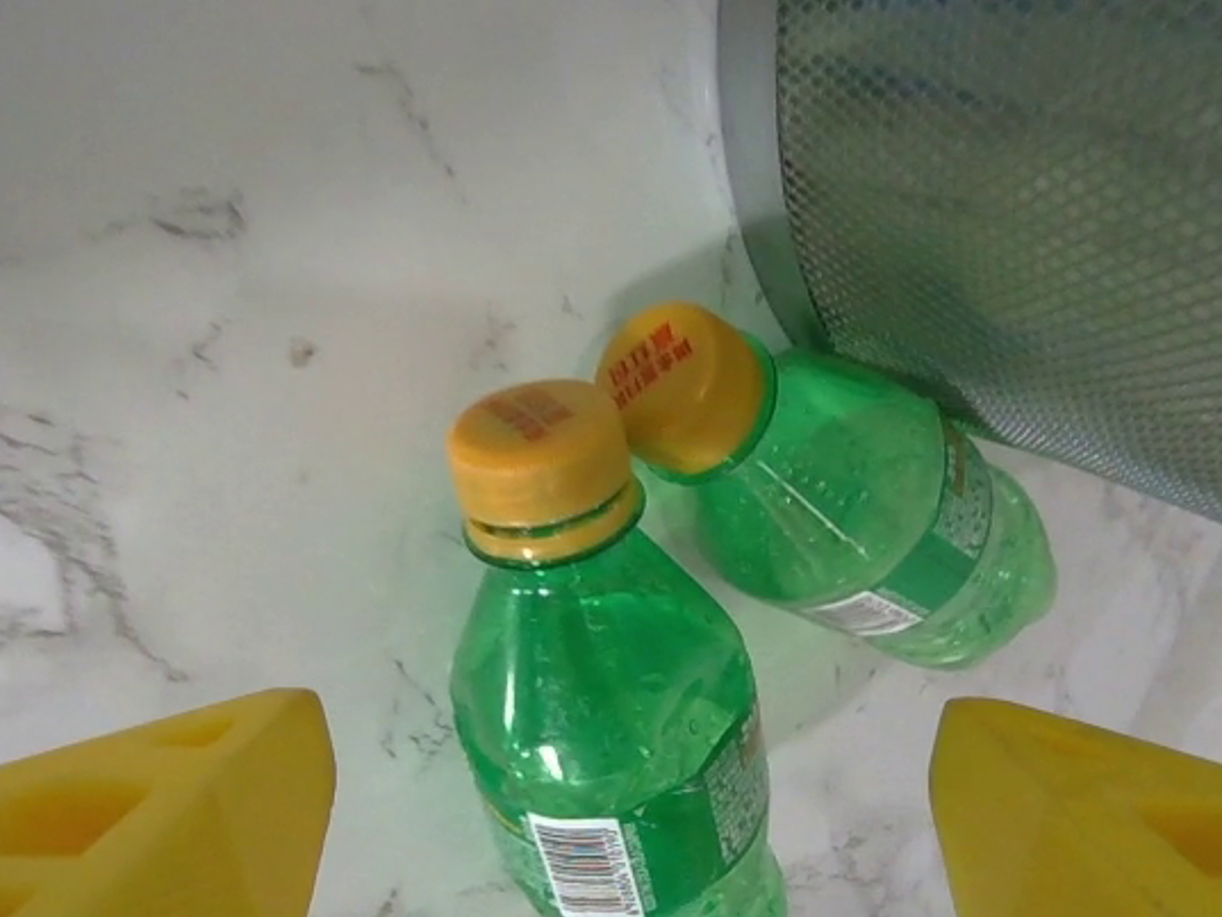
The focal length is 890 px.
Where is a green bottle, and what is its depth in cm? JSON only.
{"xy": [604, 690], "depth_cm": 15.4}
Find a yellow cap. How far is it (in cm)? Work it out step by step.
Location: (683, 378)
Opposite edges: (647, 313), (725, 459)
Size in pixels = √((725 − 647)² + (459 − 313)²) = 166 px
True size ≈ 3.1 cm
Depth = focal length × true size / size in pixels = 890 × 3.1 / 166 = 16.6 cm
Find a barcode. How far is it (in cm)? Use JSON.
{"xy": [588, 863], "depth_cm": 16.1}
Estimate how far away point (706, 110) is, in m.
0.193
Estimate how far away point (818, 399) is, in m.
0.180
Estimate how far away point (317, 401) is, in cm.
15.5
